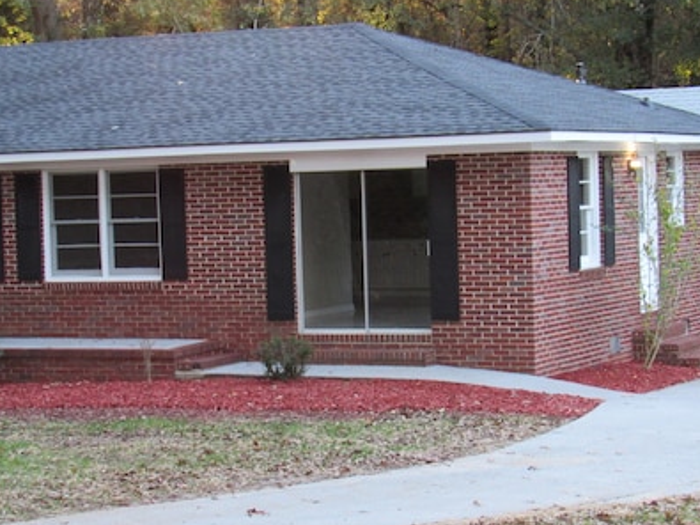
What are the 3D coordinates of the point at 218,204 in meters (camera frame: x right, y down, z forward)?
(-1.71, -0.75, 19.49)

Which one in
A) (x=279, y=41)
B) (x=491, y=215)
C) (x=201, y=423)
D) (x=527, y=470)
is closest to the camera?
(x=527, y=470)

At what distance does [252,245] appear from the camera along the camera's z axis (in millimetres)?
19380

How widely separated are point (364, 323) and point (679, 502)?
32.1 ft

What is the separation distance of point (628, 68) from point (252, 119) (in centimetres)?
2201

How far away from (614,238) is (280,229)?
4661 millimetres

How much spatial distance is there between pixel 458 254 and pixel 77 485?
25.2 feet

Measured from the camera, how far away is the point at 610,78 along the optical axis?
38.6m

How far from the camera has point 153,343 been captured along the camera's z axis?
63.1 feet

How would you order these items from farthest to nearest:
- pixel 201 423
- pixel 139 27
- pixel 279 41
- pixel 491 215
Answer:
pixel 139 27, pixel 279 41, pixel 491 215, pixel 201 423

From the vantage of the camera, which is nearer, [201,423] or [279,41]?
[201,423]

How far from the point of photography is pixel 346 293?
2278cm

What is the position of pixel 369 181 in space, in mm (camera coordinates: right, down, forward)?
(330, -1361, 25277)

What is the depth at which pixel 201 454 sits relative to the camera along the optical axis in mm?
13125

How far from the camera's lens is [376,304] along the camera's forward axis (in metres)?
23.4

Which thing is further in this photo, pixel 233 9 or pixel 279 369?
pixel 233 9

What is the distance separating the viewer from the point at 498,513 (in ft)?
33.9

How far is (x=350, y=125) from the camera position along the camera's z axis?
1849 centimetres

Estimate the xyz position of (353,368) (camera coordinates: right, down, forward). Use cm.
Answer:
(4, 132, 1869)

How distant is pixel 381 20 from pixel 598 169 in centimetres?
2158

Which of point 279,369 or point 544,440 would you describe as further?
point 279,369

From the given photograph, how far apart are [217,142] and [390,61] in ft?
11.3

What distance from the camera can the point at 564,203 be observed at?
1876 cm
